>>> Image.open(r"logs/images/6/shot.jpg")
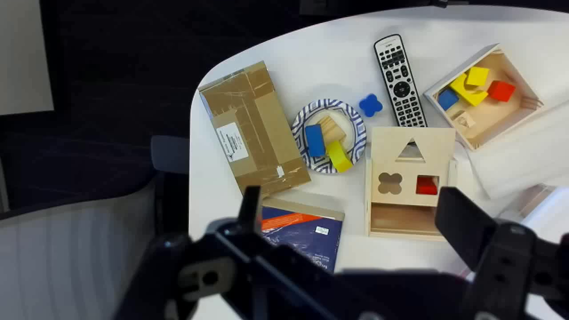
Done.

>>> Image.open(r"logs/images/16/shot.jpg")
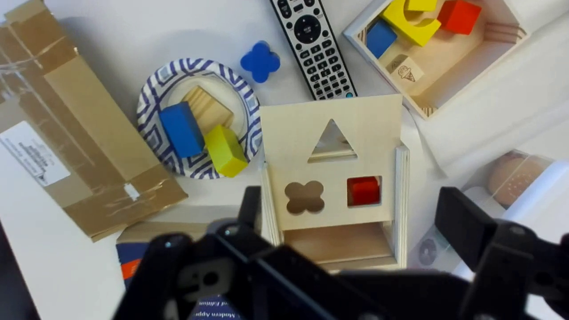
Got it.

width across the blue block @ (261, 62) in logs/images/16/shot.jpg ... 3.2 cm.
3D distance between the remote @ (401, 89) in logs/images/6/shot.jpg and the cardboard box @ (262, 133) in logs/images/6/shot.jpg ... 27.4 cm.
